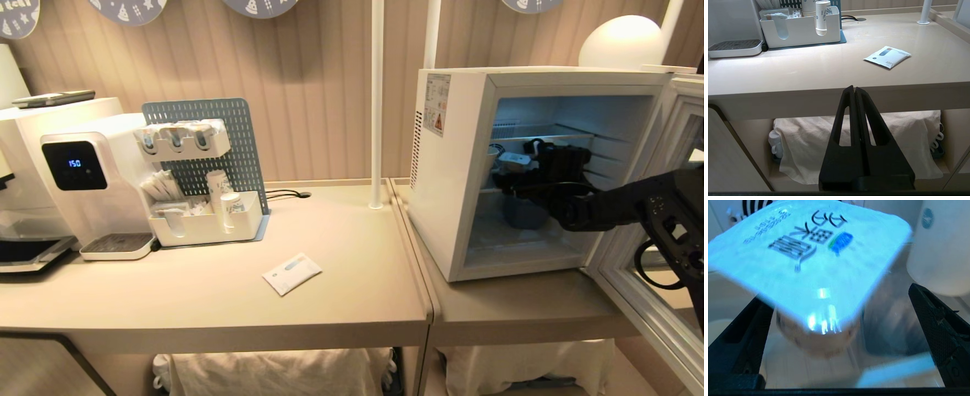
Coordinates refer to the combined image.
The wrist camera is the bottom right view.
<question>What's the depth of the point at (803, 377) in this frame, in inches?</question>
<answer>9.1 in</answer>
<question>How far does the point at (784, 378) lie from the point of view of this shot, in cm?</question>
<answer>22.9 cm</answer>
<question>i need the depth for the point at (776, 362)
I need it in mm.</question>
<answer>242 mm</answer>
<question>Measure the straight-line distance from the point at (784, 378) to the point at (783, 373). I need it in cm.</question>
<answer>0.7 cm</answer>
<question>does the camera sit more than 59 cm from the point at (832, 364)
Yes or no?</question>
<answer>No</answer>
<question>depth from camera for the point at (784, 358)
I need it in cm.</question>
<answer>24.6 cm</answer>
